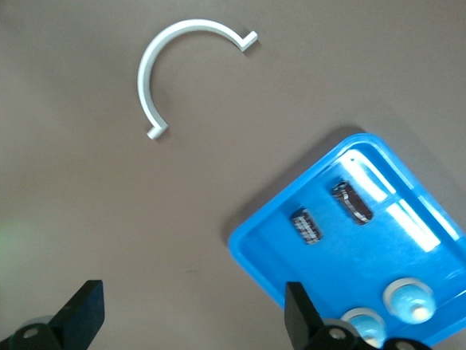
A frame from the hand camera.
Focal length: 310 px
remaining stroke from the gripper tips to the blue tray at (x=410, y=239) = 29 centimeters
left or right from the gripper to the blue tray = right
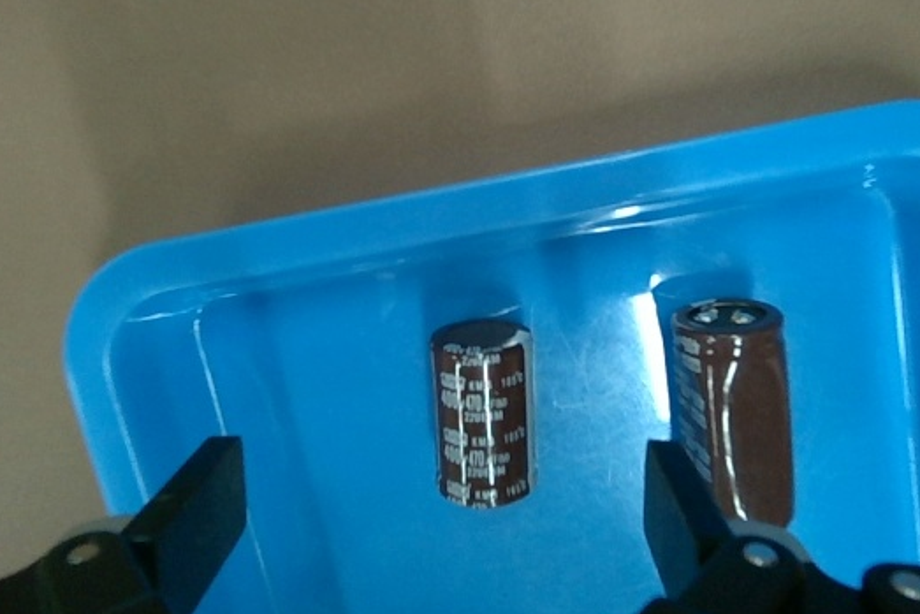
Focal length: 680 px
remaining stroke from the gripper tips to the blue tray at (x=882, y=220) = 4 centimeters
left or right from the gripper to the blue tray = right
